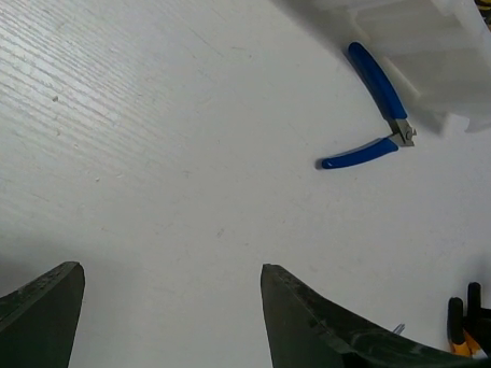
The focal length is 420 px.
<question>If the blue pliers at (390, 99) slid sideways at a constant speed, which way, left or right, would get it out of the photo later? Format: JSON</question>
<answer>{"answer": "left"}</answer>
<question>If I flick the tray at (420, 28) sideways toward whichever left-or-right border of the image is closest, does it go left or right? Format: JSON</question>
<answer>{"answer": "right"}</answer>
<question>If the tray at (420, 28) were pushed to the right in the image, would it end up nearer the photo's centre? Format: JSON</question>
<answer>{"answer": "no"}</answer>
